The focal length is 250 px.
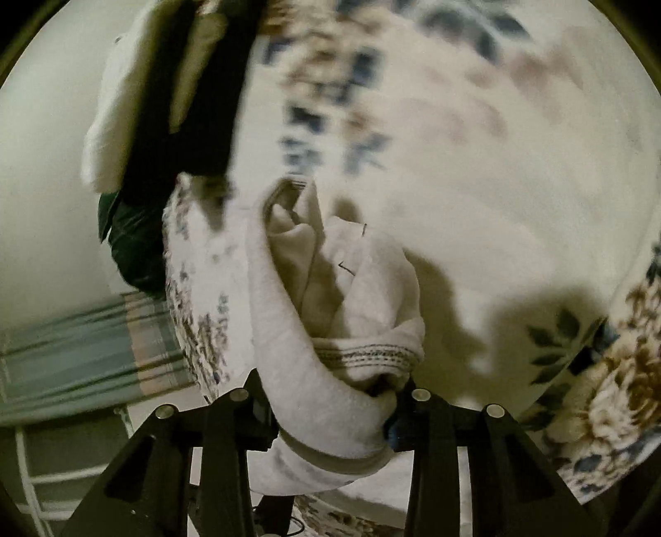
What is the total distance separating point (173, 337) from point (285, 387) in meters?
2.009

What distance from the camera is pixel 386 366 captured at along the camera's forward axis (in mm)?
77

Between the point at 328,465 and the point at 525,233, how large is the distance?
141mm

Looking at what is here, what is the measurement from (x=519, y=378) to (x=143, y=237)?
1.414m

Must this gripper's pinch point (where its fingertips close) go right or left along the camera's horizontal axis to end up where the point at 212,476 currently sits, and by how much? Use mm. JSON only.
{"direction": "left", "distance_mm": 29}

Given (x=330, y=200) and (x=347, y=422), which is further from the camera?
(x=330, y=200)

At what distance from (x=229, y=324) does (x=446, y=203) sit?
44.5 cm

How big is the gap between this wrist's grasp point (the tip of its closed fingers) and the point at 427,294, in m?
0.072

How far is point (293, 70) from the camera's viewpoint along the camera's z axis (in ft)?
0.619

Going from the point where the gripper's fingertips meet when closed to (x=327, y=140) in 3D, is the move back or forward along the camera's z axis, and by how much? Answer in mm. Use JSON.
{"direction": "forward", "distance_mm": 56}

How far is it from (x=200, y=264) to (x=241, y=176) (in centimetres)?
32.3

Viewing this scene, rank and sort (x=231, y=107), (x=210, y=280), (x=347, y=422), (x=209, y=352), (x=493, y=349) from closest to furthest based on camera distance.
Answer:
(x=347, y=422) < (x=493, y=349) < (x=231, y=107) < (x=210, y=280) < (x=209, y=352)

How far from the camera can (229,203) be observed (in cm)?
35.5

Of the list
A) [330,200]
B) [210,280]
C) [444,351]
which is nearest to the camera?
[444,351]

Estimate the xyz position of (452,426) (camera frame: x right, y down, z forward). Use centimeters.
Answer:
(3.8, 4.4, 6.1)

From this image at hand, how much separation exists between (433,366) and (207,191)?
1.535ft

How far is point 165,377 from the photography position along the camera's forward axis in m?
1.379

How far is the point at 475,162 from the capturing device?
110 mm

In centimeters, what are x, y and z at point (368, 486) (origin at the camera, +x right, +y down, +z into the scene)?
(5.6, 28.7, 26.5)

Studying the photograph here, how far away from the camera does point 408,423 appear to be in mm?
70

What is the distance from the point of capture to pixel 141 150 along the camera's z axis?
0.253 metres

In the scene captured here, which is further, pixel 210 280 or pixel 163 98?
pixel 210 280

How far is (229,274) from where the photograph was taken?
1.336 feet

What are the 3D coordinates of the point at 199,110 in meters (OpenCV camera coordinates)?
(-0.181, -0.240, 0.265)

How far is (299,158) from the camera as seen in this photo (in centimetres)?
21.6

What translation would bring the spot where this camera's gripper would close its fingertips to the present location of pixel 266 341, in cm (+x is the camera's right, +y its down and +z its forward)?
(-2.1, -1.7, -5.0)

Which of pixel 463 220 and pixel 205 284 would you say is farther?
pixel 205 284
